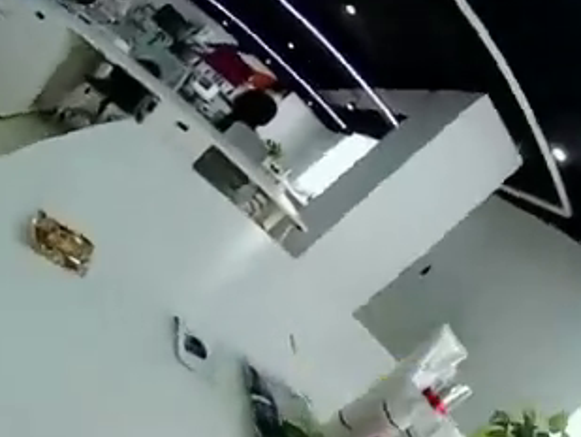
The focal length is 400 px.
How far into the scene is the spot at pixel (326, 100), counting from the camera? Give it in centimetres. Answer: 613.1
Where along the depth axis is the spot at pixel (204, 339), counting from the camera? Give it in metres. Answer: 0.359
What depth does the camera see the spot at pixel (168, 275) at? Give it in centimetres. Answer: 40.7
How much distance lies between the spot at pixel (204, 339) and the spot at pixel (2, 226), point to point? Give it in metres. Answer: 0.212
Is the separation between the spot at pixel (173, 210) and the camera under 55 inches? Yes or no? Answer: Yes.
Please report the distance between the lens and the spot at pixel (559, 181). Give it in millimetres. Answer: 2699
